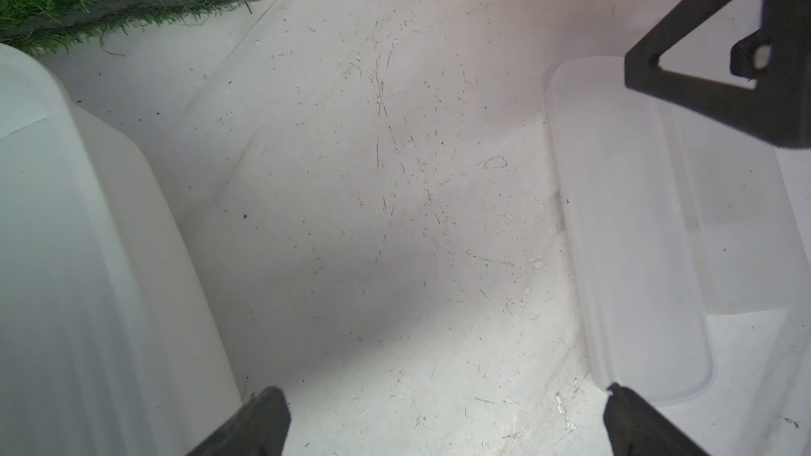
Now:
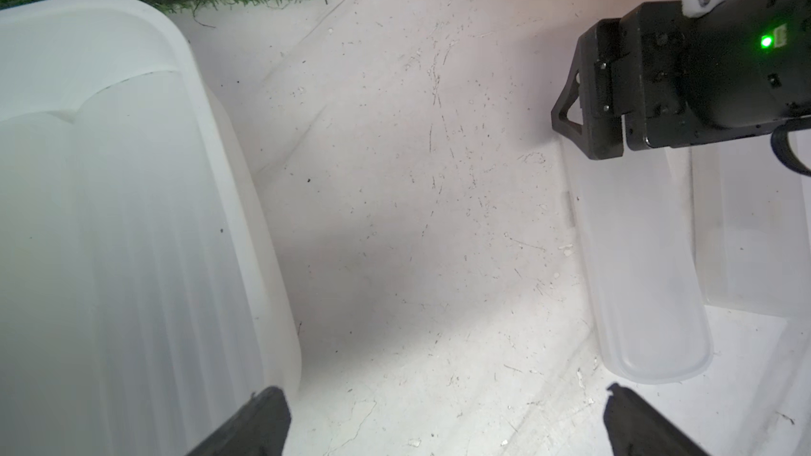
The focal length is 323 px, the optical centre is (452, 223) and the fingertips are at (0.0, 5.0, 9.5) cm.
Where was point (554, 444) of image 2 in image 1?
out of view
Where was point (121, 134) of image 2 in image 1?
[19, 192]
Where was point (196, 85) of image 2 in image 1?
[72, 132]
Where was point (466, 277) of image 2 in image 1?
[427, 305]
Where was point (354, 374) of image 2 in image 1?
[310, 426]
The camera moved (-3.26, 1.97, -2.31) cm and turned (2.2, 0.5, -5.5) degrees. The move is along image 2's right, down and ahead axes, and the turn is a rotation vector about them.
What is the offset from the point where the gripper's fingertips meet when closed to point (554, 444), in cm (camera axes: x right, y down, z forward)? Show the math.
Match in image 1: out of view, so can't triangulate
Estimated depth ≈ 21.1 cm
Right of the camera ≈ 6.7 cm
Down from the camera ≈ 13.6 cm
From the fingertips = (right, down, depth) - fingertips = (6.7, 13.6, 21.1) - (0.0, 5.0, 9.5) = (6.7, 8.6, 11.6) cm
Between the fingers? no
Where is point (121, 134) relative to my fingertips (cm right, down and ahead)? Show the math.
Match in image 1: (19, 192)
Lens distortion: small
Corrected for the turn = (19, 192) rotated by (-2.2, -0.5, 5.5) degrees = (18, 162)
Parallax in x = 18 - 121 = -103 px
Pixels from centre = 18 - 452 = -434 px
Depth = (focal length × move right - pixels from centre × move ahead) / parallax = (323 × (-3.26) - (-434) × (-2.31)) / (-103) = (-1052.98 - 1002.54) / (-103) = -2055.52 / (-103) = 20.0 cm
Right of the camera ≈ -20.6 cm
Down from the camera ≈ -5.2 cm
From the fingertips = (right, down, depth) - fingertips = (-20.6, -5.2, 20.0) - (0.0, 5.0, 9.5) = (-20.6, -10.2, 10.5) cm
Between the fingers? no
